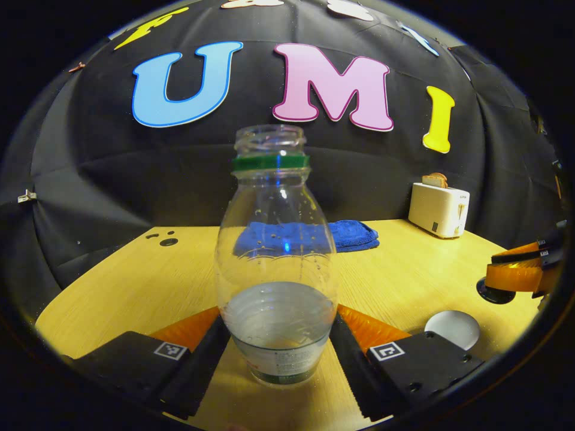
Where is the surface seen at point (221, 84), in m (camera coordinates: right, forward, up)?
(-0.131, 0.285, 0.310)

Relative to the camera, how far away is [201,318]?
0.11 m

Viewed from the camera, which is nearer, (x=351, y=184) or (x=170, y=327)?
(x=170, y=327)

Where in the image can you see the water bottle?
(277, 263)

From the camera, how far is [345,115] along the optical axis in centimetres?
34.5

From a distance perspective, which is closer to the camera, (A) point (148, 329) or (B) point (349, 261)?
(A) point (148, 329)

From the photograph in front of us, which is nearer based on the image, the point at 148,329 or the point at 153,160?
the point at 148,329

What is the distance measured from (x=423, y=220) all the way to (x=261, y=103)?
509mm

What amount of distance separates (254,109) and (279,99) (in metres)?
0.06

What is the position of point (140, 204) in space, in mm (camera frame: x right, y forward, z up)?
(-371, 374, 33)

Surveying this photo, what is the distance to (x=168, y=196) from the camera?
0.38 m

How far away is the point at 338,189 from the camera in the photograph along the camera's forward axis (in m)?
0.42

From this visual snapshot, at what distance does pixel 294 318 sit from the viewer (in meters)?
0.09

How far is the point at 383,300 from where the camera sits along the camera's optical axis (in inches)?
8.06

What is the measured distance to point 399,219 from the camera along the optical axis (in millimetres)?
493

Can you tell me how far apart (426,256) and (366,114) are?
36.4 centimetres

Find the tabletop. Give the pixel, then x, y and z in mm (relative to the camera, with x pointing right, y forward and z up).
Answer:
(143, 287), at (-217, 206, -125)

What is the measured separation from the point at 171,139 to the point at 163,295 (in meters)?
0.35

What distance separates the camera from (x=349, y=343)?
83 millimetres
